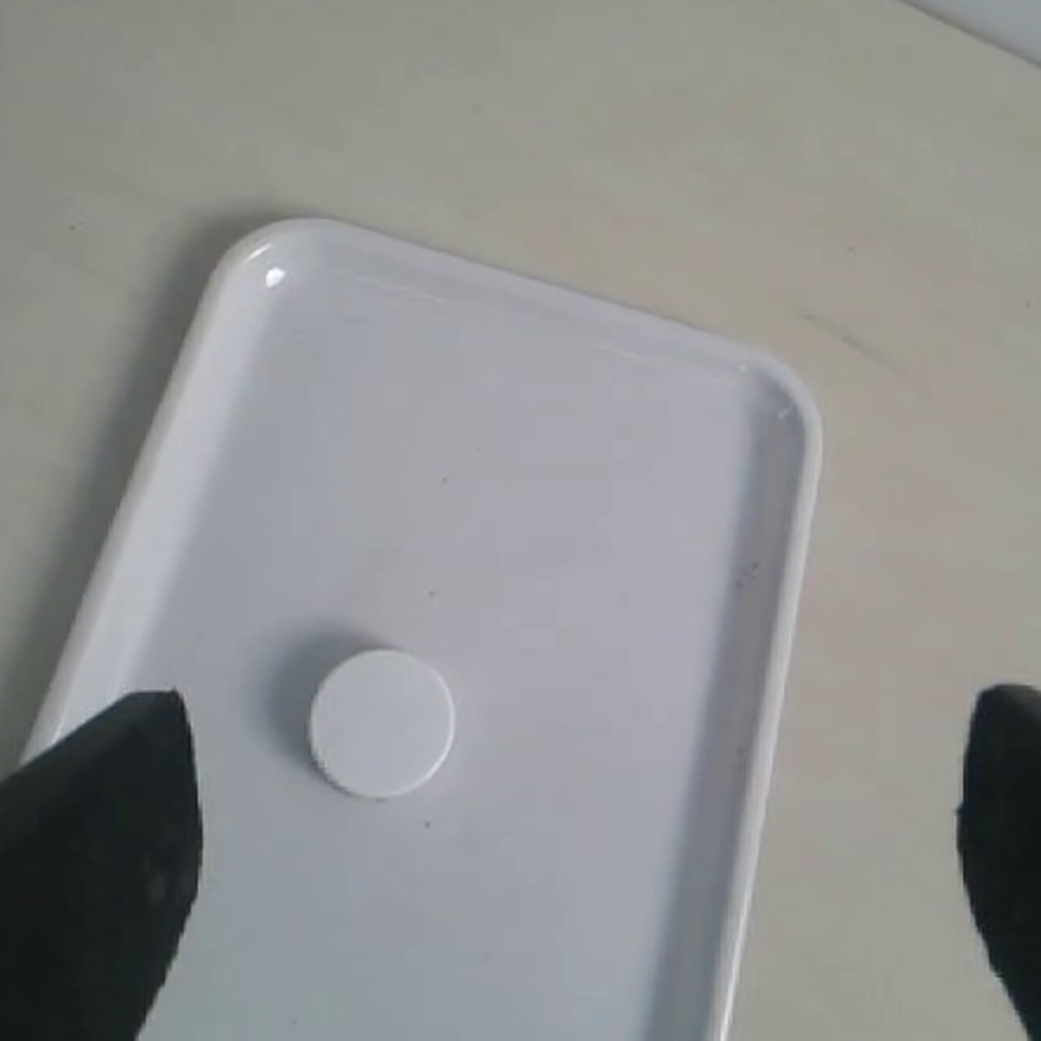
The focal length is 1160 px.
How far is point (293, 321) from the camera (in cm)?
35.0
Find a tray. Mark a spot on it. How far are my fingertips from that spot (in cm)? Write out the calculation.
Where the fingertips would meet: pixel (586, 777), depth ≈ 12.0 cm
Tray: pixel (531, 486), depth ≈ 34.8 cm
Ahead = object depth − fingertip depth = 34.8 − 12.0 = 22.8 cm
Right of the fingertips ≈ -1.4 cm
Down from the fingertips ≈ -2.3 cm
Straight-line distance = √(ahead² + right² + down²) = √(22.8² + (-1.4)² + (-2.3)²) = 23.0 cm
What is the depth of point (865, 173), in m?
0.41
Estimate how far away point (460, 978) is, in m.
0.30
